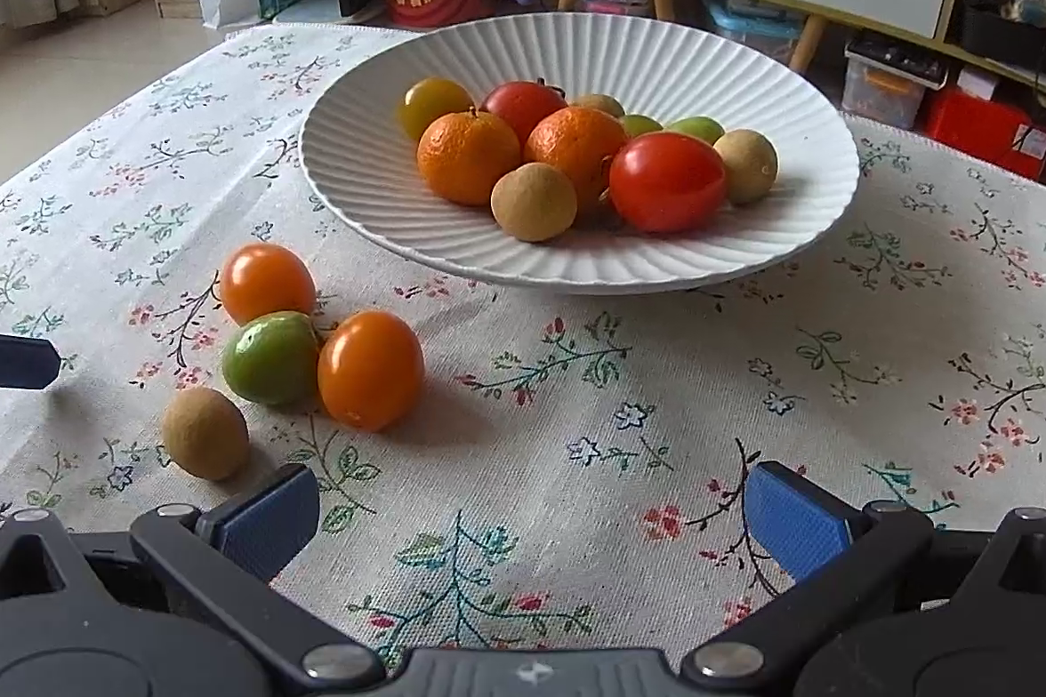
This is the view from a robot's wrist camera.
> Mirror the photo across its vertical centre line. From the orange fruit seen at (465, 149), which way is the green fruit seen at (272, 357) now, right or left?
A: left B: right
B
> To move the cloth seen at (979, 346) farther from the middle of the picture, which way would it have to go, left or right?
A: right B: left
A
